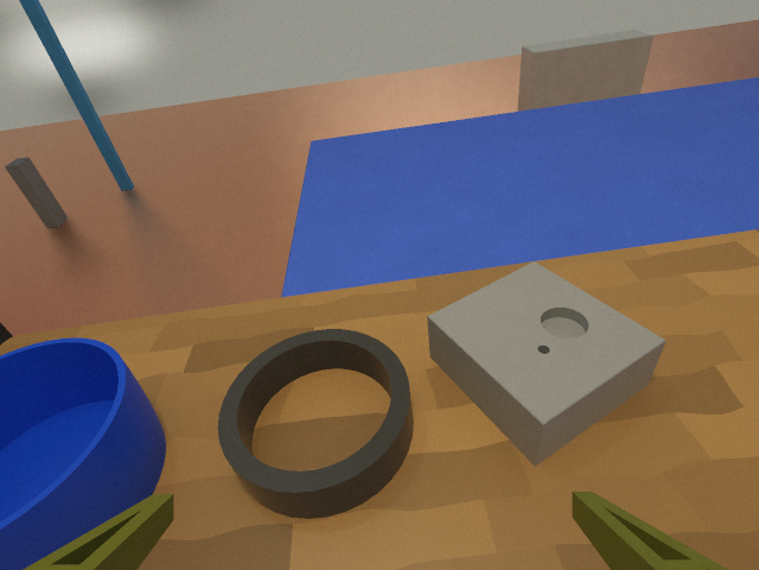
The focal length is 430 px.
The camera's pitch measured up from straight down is 52°.
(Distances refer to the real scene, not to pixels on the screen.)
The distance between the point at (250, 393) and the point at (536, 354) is 15 centimeters.
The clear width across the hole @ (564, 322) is 2 centimeters.
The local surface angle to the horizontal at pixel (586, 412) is 90°.
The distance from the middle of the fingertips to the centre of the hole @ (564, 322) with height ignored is 14 centimeters.
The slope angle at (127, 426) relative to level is 89°.
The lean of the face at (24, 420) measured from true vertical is 6°.
